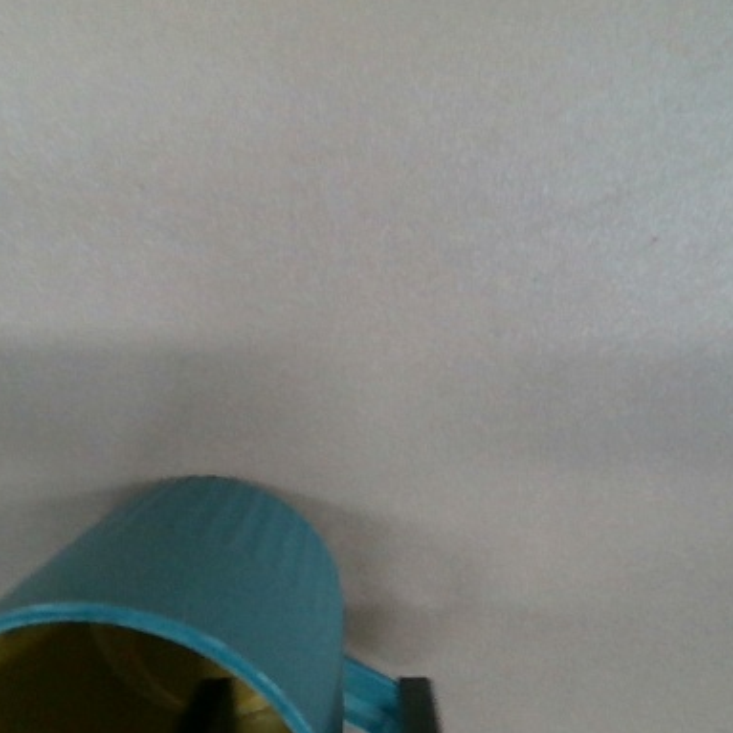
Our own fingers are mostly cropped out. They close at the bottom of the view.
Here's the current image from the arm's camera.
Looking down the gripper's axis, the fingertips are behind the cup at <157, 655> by 4.6 cm.
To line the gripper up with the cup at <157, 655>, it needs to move 4.7 cm to the left.
